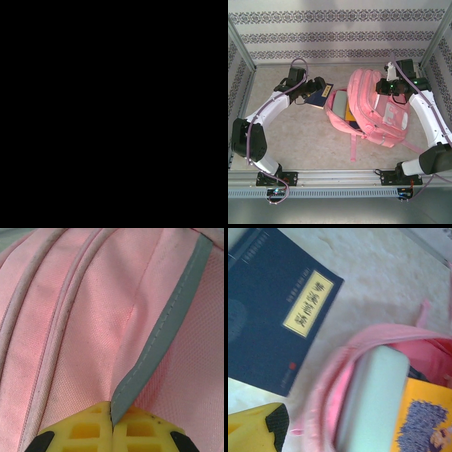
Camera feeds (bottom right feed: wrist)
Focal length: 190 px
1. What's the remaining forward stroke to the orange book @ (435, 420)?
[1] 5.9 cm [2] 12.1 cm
[2] 12.1 cm
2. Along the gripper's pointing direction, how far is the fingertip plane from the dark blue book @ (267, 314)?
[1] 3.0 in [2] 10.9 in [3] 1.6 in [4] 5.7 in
[4] 5.7 in
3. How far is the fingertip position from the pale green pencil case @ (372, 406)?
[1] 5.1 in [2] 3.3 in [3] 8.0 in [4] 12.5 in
[1] 5.1 in
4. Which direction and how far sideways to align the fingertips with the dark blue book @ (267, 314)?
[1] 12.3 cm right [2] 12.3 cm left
[2] 12.3 cm left
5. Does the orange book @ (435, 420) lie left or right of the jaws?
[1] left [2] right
[2] right
